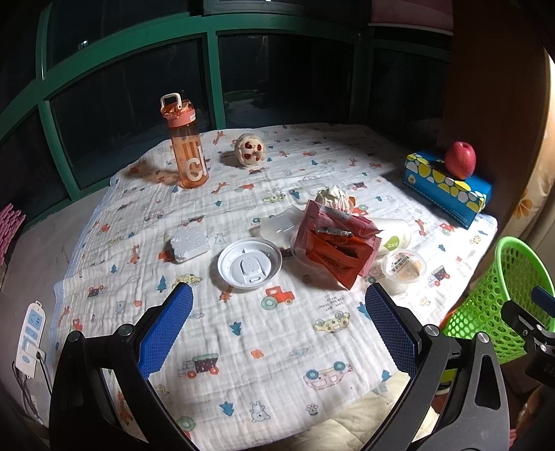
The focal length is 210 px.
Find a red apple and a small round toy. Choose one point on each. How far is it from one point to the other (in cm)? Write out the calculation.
Red apple: pixel (453, 157), depth ≈ 33.0 cm
Small round toy: pixel (249, 146), depth ≈ 51.9 cm
Gap in the image plane ≈ 45.7 cm
Depth gap = 51.9 - 33.0 = 18.9 cm
Straight-line distance = sqrt(gap in the image plane^2 + depth gap^2) = sqrt(45.7^2 + 18.9^2) = 49.5 cm
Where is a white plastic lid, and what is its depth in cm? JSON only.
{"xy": [249, 262], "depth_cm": 32.2}
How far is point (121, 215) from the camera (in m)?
0.431
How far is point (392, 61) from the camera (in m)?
0.585
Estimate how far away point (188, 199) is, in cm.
46.3
